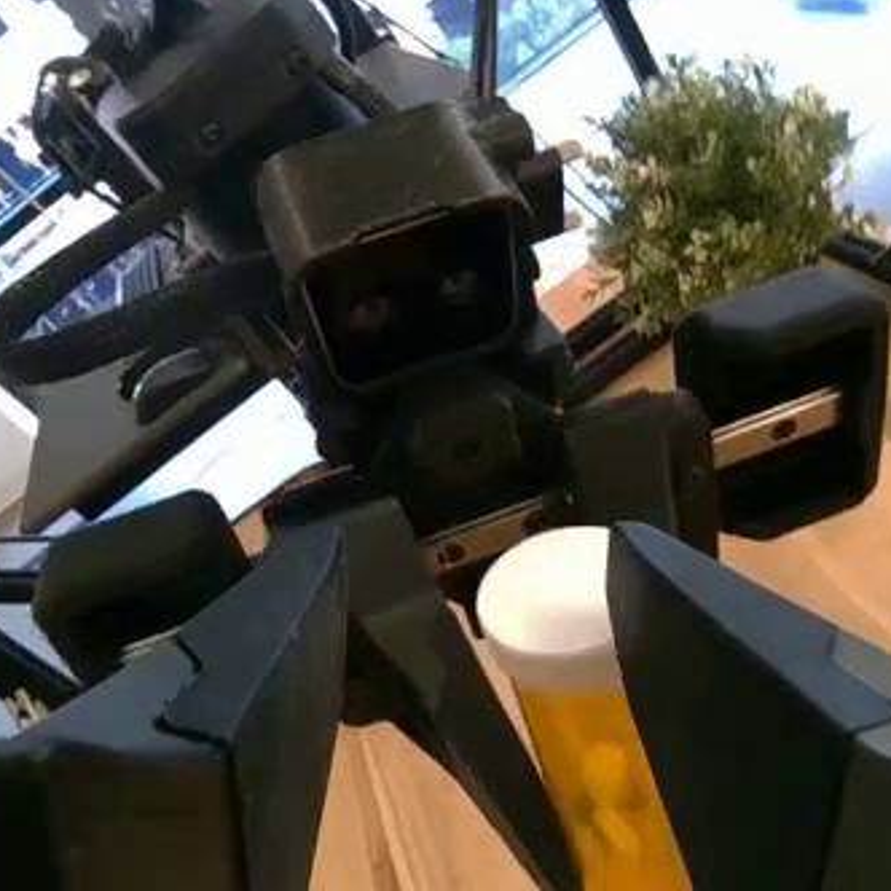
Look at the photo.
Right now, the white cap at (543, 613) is 12mm from the gripper tips.
